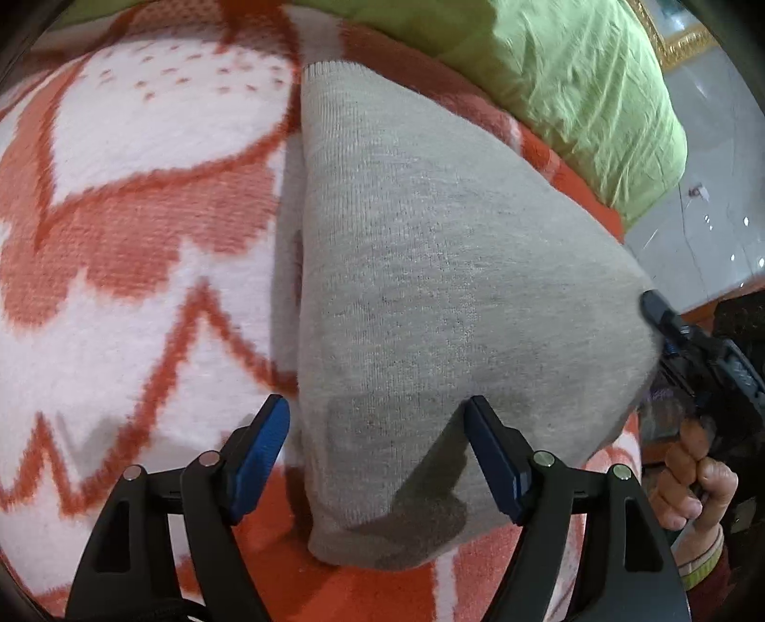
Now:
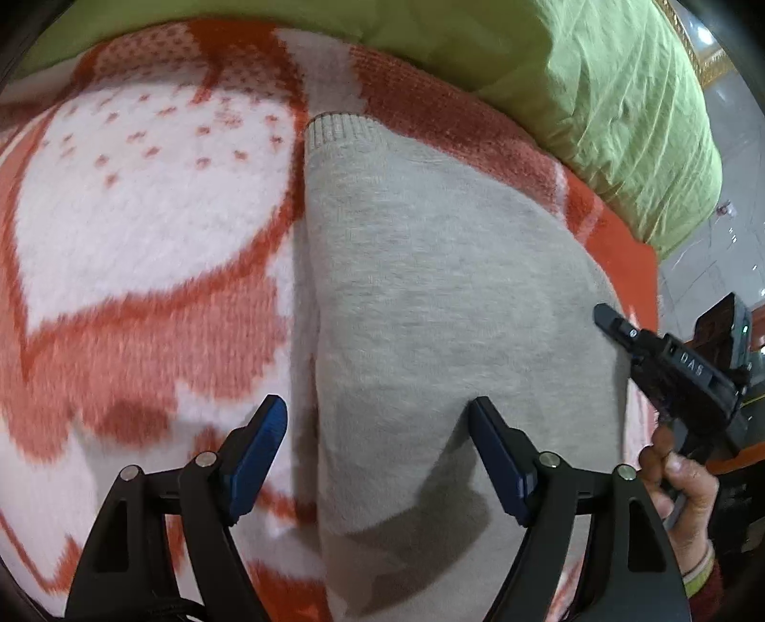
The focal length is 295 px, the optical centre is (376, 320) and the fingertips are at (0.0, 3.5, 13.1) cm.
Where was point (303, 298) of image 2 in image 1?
[294, 188]
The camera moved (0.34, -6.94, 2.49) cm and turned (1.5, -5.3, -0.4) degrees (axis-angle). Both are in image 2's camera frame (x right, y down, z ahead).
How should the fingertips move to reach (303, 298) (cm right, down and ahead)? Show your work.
In image 1: (294, 188)
Lens distortion: too large to triangulate
Estimated depth ≈ 14.2 cm
Right of the camera = (x − centre x) × depth ÷ focal length = (303 − 376) × 14.2 ÷ 295 = -3.5 cm
Down from the camera = (y − centre y) × depth ÷ focal length = (298 − 320) × 14.2 ÷ 295 = -1.1 cm
Offset = (right, down, depth) − fingertips = (-3.5, -1.1, 14.2) − (0.0, 3.5, 13.1) = (-3.5, -4.6, 1.1) cm
Between the fingers? no
